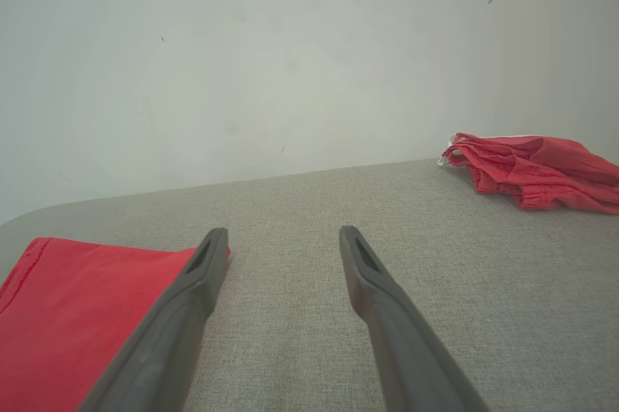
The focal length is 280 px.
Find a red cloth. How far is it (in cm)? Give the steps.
Position in the image: (541, 169)
Endpoints: (549, 209), (553, 137)
Span in the image = √((553 - 549)² + (209 - 137)²) = 72 px
Real span ≈ 6.6 cm
Depth = focal length · real span / span in the image = 280 · 6.6 / 72 = 25.7 cm
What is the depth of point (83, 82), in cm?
58.3
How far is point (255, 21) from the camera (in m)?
0.500
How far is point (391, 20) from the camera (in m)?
0.480
